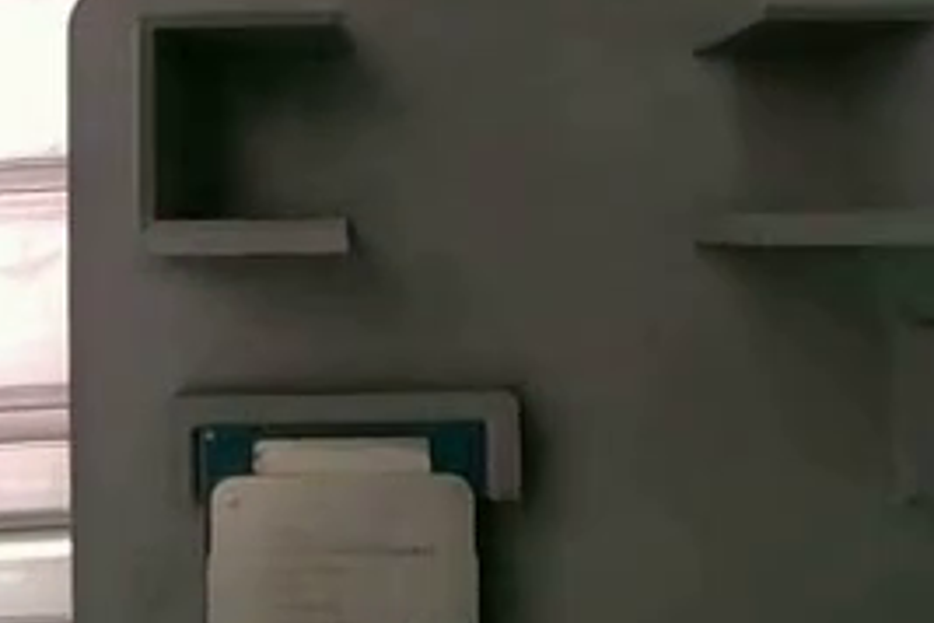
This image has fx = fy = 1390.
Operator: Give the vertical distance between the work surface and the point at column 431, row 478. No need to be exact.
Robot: About 21mm
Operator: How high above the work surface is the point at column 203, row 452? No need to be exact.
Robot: About 19mm
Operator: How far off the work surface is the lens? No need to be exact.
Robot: About 246mm
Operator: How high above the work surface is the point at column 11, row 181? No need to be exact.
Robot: About 0mm
